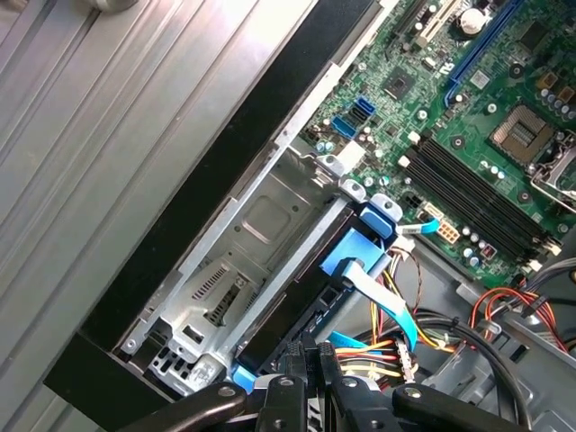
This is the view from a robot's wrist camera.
> Let me check the distance from the spot at (49, 116) to the spot at (544, 320). (in inches) No need to be exact. Answer in JSON.
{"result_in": 19}
> Let me check the distance from the spot at (266, 360) to the spot at (238, 217). (in inches) No need to be exact. Answer in JSON.
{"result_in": 7}
> Let me check the distance from the spot at (76, 108) to the spot at (230, 59). (in inches) No need to be exact. Answer in JSON.
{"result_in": 6}
